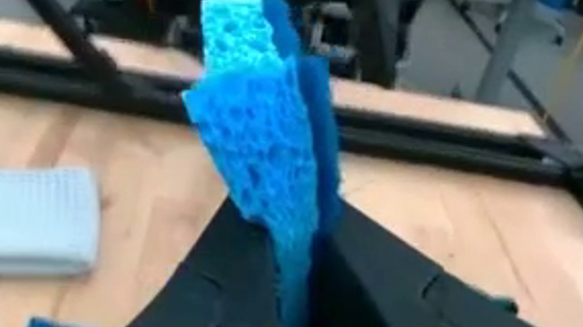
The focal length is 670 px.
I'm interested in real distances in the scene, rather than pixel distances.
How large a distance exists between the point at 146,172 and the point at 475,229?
31.7cm

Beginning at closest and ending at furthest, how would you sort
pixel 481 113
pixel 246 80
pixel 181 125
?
pixel 246 80 < pixel 181 125 < pixel 481 113

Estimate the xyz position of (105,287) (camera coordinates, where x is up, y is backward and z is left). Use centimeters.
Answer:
(-8.9, -47.8, 13.5)

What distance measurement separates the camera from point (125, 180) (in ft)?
1.94

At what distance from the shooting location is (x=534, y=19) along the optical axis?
4.11 metres

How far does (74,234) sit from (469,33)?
3.60 meters

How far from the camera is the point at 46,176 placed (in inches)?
20.98

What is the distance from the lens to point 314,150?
0.09m

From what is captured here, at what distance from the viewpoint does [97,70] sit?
2.153 feet

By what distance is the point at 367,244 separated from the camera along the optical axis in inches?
3.32

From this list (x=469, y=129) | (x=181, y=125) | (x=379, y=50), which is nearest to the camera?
(x=379, y=50)

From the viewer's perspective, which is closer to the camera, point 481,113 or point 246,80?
point 246,80

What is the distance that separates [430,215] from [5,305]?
1.292 ft

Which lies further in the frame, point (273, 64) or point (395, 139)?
point (395, 139)

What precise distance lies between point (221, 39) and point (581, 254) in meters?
0.64

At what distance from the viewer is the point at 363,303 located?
7.4 centimetres

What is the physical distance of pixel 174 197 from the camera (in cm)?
58.8

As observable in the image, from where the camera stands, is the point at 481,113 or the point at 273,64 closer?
the point at 273,64

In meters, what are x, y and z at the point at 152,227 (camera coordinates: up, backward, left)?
(-0.053, -0.547, 0.116)

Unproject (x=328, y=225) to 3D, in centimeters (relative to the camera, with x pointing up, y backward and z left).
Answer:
(-0.8, -9.1, -0.5)

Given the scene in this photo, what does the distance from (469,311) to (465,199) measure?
2.131ft

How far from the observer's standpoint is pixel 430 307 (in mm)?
69

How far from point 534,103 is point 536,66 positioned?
48.8cm
